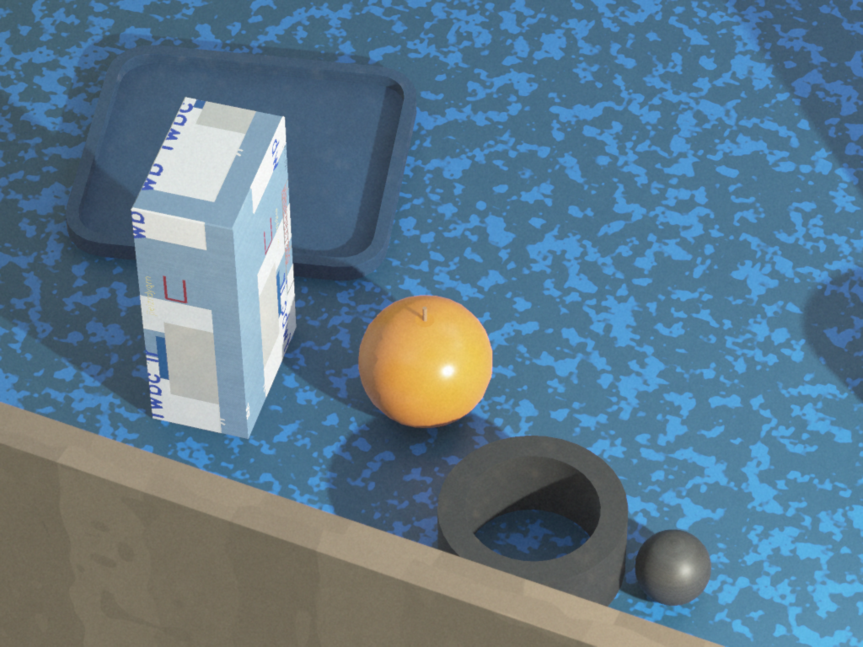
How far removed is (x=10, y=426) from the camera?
1.484 m

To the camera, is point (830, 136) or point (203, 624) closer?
point (203, 624)

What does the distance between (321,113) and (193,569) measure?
2.671 feet

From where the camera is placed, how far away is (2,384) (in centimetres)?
211.5

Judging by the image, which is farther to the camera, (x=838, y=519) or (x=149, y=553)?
(x=838, y=519)

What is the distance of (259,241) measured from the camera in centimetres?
201.5

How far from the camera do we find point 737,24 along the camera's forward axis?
2.319m

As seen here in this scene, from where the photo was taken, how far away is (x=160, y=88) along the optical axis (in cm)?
227.9

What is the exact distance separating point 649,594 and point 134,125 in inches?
19.60

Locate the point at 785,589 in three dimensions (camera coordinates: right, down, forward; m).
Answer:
(0.200, 0.150, 2.007)

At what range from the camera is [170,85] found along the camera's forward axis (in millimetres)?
2281

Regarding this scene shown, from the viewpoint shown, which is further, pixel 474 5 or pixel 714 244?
pixel 474 5

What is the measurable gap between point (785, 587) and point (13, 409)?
649mm

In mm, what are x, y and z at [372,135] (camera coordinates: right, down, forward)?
(-38, -119, 2249)

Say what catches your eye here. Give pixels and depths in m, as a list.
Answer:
- ball [672, 567]: 1.969 m
- box [216, 266]: 1.979 m

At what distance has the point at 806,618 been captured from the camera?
78.44 inches

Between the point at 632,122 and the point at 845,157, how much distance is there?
13.7 centimetres

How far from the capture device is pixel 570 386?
2.110 meters
